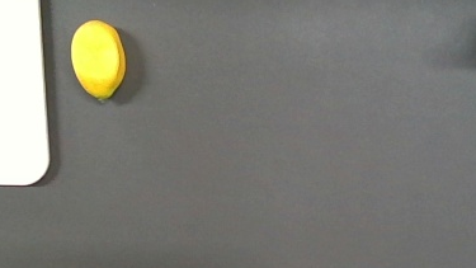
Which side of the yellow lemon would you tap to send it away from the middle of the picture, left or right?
right
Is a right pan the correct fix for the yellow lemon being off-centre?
no
